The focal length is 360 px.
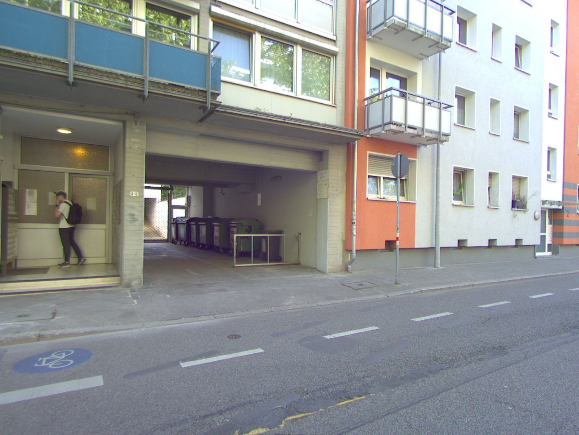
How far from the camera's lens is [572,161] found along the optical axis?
17402 mm

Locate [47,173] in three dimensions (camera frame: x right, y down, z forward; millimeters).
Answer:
(-5998, -1040, 8819)

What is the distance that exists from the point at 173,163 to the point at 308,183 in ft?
17.1

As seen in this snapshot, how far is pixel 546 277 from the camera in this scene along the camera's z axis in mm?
10582

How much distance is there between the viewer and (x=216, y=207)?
1852 cm

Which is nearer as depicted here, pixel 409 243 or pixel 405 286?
pixel 405 286

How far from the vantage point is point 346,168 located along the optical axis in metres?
10.3

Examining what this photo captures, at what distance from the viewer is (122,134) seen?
7.42m

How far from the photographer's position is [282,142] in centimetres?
958

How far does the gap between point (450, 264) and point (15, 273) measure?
1258cm

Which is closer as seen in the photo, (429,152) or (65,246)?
(65,246)

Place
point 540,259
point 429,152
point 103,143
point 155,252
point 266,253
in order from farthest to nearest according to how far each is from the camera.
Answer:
1. point 540,259
2. point 155,252
3. point 429,152
4. point 266,253
5. point 103,143

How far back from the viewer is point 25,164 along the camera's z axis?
8.53 meters

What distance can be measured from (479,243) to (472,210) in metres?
1.47

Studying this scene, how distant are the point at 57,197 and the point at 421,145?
34.9 feet

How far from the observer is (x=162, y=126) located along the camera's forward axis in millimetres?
8187

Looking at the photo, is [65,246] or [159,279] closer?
[159,279]

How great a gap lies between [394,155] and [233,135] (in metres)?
4.11

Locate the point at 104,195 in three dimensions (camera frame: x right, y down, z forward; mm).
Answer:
(-4900, -569, 9438)

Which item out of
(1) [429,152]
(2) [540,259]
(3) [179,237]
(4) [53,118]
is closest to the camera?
(4) [53,118]

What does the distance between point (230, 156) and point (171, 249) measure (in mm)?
7082

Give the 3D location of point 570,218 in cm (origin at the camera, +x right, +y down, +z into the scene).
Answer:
(1368, 3, 1737)

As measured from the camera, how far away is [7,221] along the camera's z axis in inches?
291
